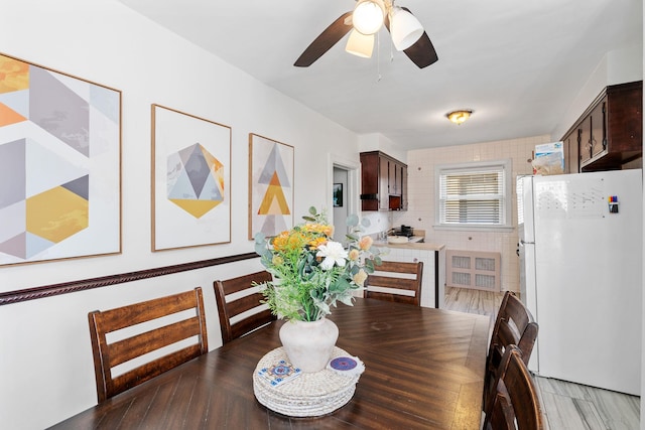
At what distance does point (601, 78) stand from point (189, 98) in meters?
3.06

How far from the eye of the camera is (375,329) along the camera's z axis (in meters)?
1.60

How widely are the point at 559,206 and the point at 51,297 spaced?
3385 mm

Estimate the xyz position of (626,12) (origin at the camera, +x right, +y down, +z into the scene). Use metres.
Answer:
(1.74, -1.16, 1.81)

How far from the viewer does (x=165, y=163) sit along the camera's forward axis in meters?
1.98

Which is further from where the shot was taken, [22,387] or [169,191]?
[169,191]

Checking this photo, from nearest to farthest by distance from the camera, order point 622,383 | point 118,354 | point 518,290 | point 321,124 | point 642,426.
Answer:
1. point 118,354
2. point 642,426
3. point 622,383
4. point 321,124
5. point 518,290

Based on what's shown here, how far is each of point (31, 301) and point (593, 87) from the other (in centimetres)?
400

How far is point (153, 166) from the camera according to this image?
1915 mm

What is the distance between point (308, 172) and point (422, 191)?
318 cm

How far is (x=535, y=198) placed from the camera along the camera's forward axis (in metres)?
2.63

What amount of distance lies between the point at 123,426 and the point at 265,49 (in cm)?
221

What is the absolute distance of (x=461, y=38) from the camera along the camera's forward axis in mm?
2070

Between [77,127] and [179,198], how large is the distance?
0.66 metres

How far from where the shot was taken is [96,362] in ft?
3.53

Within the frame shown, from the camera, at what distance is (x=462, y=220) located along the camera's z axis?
560 cm

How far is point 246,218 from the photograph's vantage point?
2.61 metres

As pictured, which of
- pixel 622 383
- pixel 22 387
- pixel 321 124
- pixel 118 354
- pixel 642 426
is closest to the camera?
pixel 118 354

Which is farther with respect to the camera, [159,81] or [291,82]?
[291,82]

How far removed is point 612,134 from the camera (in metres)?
2.30

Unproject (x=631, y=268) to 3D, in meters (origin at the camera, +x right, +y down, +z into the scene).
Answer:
(2.25, 0.39, 2.30)

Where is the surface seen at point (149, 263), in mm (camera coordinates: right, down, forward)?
(-1048, 293, 1913)
